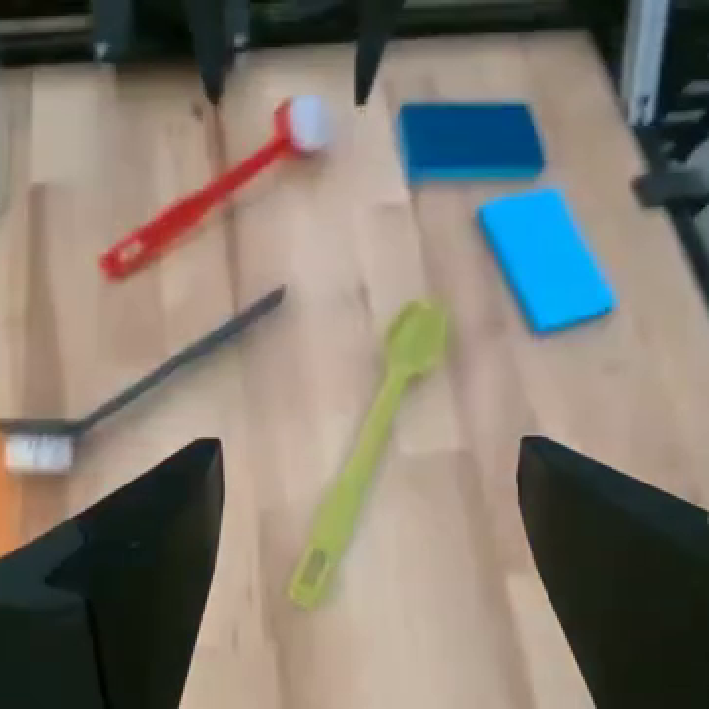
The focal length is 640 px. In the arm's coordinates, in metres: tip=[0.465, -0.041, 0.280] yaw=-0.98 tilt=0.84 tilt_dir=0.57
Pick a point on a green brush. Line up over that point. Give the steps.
Green brush: pixel (420, 325)
Going straight down, the gripper lands at: (324, 628)
Gap right in the image ≈ 0.059 m
Gap up in the image ≈ 0.171 m
Image right, in the arm's axes = (cos(yaw), sin(yaw)) = (cos(-0.98), sin(-0.98)) = (0.557, -0.830)
Image up, in the arm's axes = (-sin(yaw), cos(yaw)) = (0.830, 0.557)
Move = gap right × image right + gap up × image up = 0.059 × (0.557, -0.830) + 0.171 × (0.830, 0.557) = (0.175, 0.046) m
Goal = tip + move = (0.465, -0.041) + (0.175, 0.046) = (0.640, 0.005) m
Distance to move = √(0.175² + 0.046²) = 0.181 m
Lined up before moving (within 0.02 m)? 0.181 ≥ 0.02, so no
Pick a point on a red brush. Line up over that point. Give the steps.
Red brush: pixel (302, 125)
Going straight down, the gripper lands at: (324, 628)
Gap right in the image ≈ -0.017 m
Gap up in the image ≈ 0.332 m
Image right, in the arm's axes = (cos(yaw), sin(yaw)) = (cos(-0.98), sin(-0.98)) = (0.557, -0.830)
Image up, in the arm's axes = (-sin(yaw), cos(yaw)) = (0.830, 0.557)
Move = gap right × image right + gap up × image up = -0.017 × (0.557, -0.830) + 0.332 × (0.830, 0.557) = (0.266, 0.199) m
Goal = tip + move = (0.465, -0.041) + (0.266, 0.199) = (0.731, 0.158) m
Distance to move = √(0.266² + 0.199²) = 0.332 m
Lined up before moving (within 0.02 m)? 0.332 ≥ 0.02, so no
